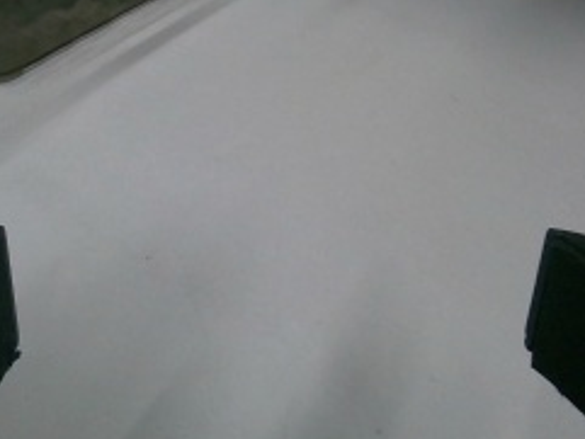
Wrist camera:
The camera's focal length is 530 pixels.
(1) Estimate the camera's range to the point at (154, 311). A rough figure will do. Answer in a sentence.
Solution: Relative to the camera, the point at (154, 311) sits at a depth of 6 in.
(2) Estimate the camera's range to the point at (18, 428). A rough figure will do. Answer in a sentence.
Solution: Relative to the camera, the point at (18, 428) sits at a depth of 5 in.
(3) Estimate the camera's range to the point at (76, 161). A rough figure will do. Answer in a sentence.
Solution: Relative to the camera, the point at (76, 161) sits at a depth of 7 in.
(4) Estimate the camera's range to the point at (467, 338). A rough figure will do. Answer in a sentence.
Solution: Relative to the camera, the point at (467, 338) sits at a depth of 7 in.
